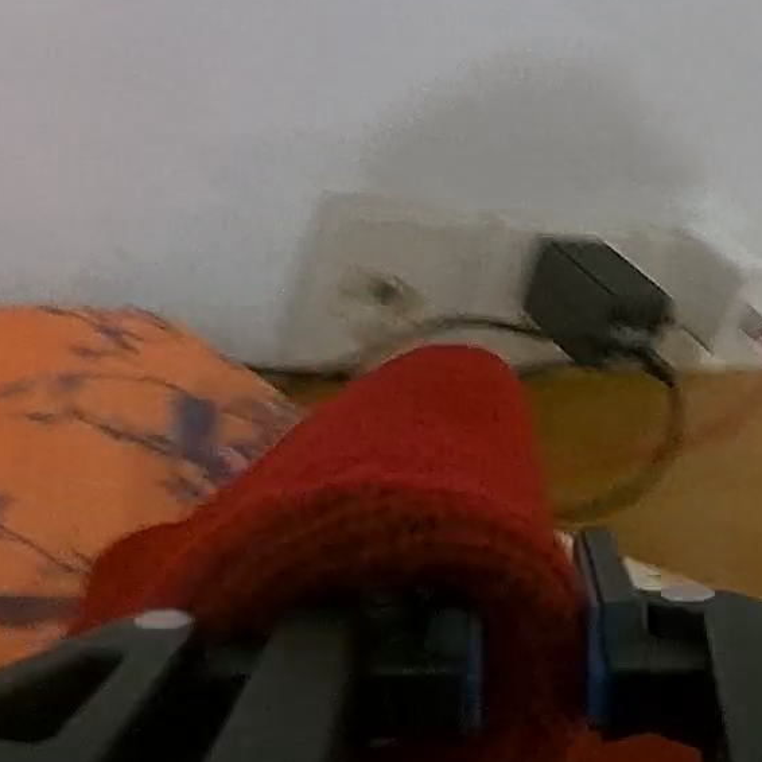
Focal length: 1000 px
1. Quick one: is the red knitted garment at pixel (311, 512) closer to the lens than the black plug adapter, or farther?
closer
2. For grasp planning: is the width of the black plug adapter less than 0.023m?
no
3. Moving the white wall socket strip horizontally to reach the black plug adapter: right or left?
right
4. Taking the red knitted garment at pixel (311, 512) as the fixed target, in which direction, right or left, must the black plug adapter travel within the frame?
left
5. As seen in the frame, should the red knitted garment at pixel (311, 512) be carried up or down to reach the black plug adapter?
up
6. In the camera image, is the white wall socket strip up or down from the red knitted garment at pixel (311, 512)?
up
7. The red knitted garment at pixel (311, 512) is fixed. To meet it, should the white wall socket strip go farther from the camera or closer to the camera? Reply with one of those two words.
closer
